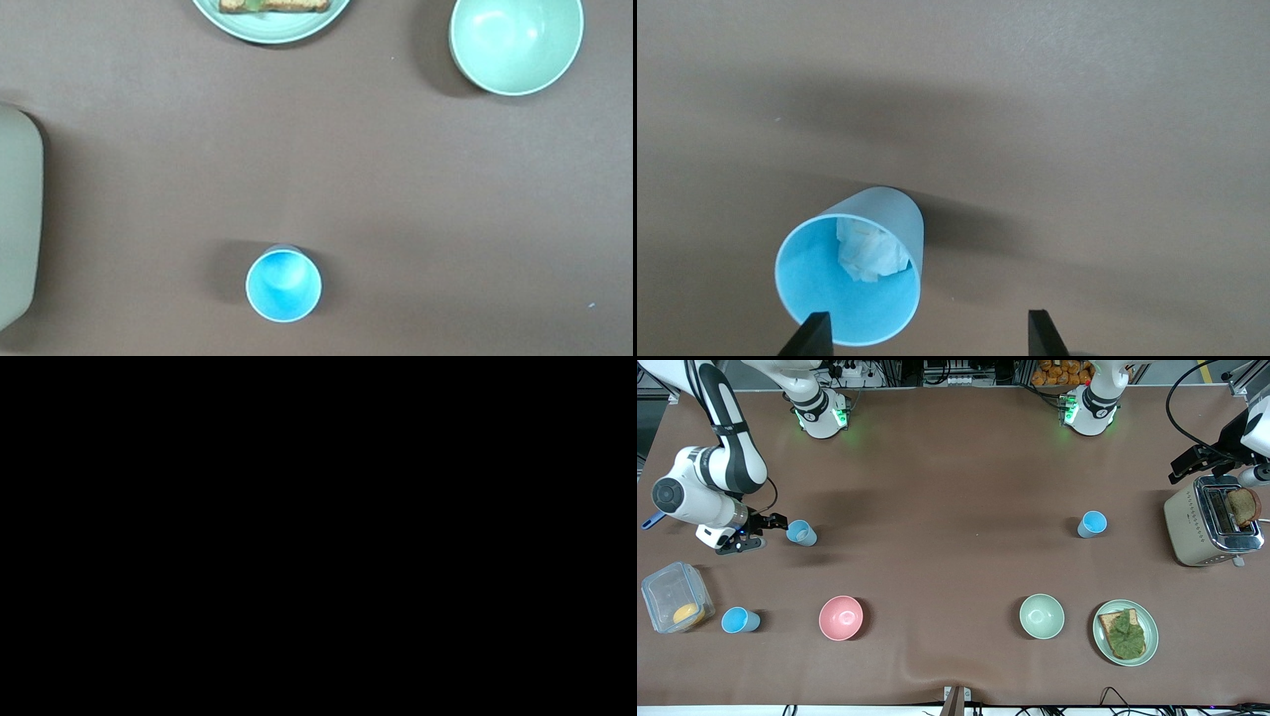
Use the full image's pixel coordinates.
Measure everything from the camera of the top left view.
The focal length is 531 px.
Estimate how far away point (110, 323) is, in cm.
63.8
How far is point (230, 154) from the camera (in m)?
0.607
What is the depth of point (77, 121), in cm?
59.9
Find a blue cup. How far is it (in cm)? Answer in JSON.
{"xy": [284, 284], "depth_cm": 62.4}
